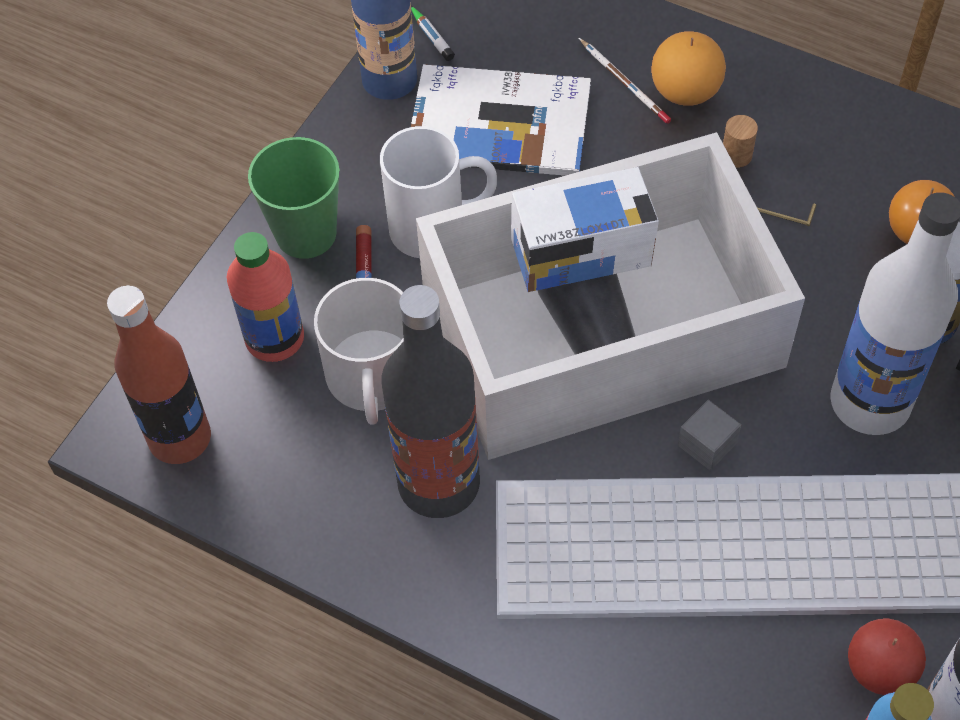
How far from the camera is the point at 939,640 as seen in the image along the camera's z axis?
1.370 metres

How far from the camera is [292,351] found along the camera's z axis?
1.532 metres

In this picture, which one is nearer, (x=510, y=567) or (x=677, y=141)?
(x=510, y=567)

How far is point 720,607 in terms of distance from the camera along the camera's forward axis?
137.6 cm

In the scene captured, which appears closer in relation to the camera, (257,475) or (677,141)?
(257,475)

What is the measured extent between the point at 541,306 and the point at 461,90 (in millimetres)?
281

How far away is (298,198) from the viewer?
160.8cm

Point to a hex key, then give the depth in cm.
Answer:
(791, 218), 160.0 cm

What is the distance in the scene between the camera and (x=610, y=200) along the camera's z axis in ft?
4.693

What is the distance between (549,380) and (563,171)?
32.9 centimetres

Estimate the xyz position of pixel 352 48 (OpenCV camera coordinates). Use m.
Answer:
(-0.207, -0.505, 2.575)

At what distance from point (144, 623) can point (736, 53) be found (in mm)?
1044

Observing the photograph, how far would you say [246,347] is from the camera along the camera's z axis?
1.542 metres

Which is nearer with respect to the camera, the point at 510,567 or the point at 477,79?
the point at 510,567

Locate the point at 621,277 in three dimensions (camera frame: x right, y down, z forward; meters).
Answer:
(0.140, -0.081, 1.569)

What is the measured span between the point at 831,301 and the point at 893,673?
40.1cm

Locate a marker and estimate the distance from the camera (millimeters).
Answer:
(433,35), 1729 millimeters

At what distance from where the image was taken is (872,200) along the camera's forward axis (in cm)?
161.3

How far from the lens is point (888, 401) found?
1.420 m
